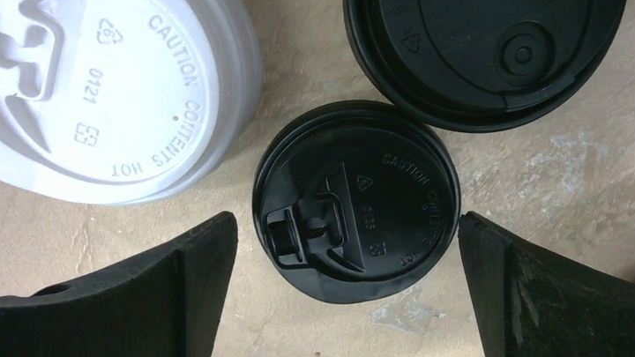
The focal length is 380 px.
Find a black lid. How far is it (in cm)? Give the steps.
Location: (356, 183)
Edge pixels: (255, 223), (457, 178)
Size in the image = √((457 - 255)² + (223 - 178)²) = 207 px
Actual size ≈ 8.4 cm
Depth = focal length · actual size / size in the image = 380 · 8.4 / 207 = 15.4 cm
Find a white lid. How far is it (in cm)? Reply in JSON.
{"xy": [107, 122], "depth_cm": 11.1}
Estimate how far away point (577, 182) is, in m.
0.171
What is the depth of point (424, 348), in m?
0.200
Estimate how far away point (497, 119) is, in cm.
12.7
